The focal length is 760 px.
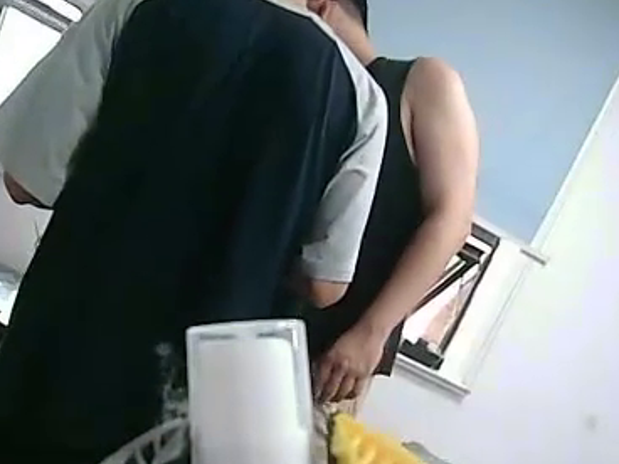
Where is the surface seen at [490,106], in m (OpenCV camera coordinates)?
(0.533, -0.368, 2.287)

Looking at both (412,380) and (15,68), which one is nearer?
(15,68)

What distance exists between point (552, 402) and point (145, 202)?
6.837 ft

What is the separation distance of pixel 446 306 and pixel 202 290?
1685 mm

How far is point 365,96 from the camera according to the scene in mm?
993

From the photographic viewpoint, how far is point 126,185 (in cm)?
84.1

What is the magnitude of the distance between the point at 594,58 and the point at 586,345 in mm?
928

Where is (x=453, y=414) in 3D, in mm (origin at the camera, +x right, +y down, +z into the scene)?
(476, 605, 2503)

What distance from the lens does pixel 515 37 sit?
227.6 cm

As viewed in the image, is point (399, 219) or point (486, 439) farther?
point (486, 439)

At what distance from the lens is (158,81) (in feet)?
2.79

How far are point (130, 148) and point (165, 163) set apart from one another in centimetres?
4.3

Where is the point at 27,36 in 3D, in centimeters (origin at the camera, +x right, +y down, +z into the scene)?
(-70.6, -49.0, 191.6)

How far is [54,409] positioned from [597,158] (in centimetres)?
208.8

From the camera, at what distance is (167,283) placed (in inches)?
33.16

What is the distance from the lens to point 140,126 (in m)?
0.84

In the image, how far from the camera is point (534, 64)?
230.5 centimetres

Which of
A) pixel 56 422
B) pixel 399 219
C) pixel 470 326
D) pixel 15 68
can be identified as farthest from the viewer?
pixel 470 326

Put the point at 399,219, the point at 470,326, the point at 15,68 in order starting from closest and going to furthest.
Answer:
the point at 399,219 → the point at 15,68 → the point at 470,326

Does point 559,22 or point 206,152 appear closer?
point 206,152

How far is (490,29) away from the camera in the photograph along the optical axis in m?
2.25

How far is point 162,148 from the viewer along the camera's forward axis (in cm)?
84.3

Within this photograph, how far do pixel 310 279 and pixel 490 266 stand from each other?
159.2cm
